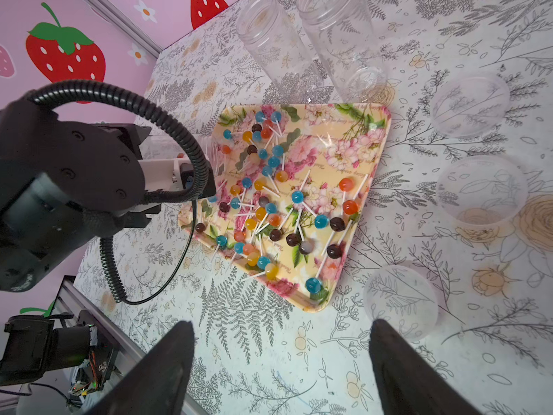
* **distance camera to the surface at <191, 393>:** 302mm
* **the surface at <233, 221> observed depth:** 340mm
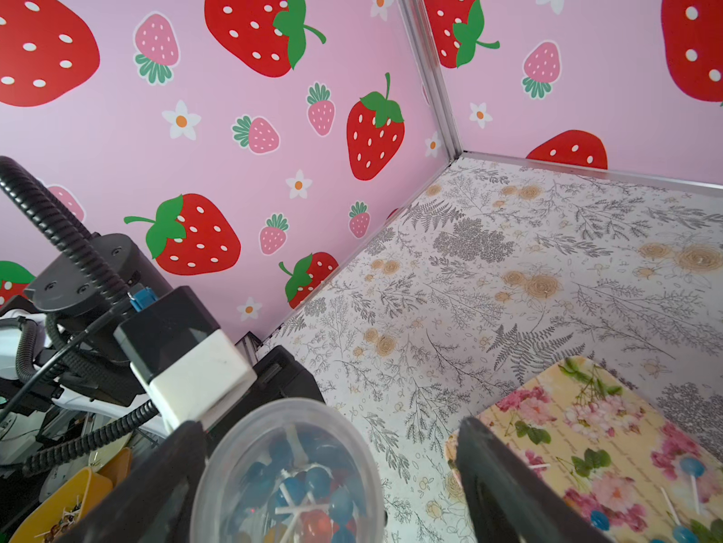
* **distance camera to the surface at <177, 525>:** 78mm
* **the surface at <662, 134> observed depth:** 522mm
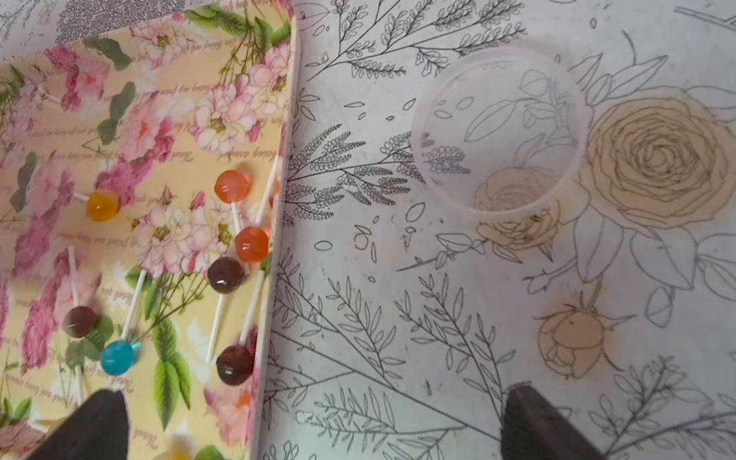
* **distance camera to the surface at <734, 342>:** 140mm
* **the surface at <412, 271> observed depth:** 173mm
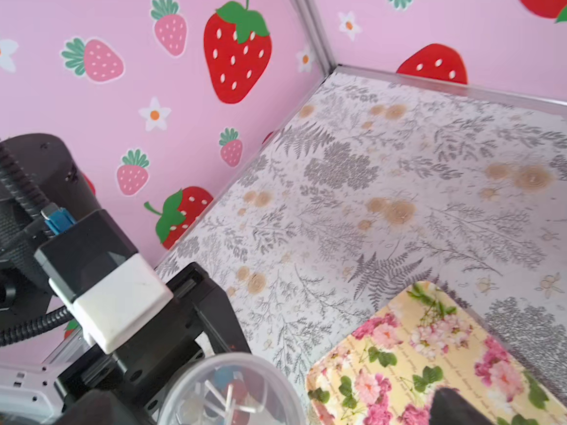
* **distance camera to the surface at <389, 80>:** 716mm
* **the surface at <36, 81> observed depth:** 536mm
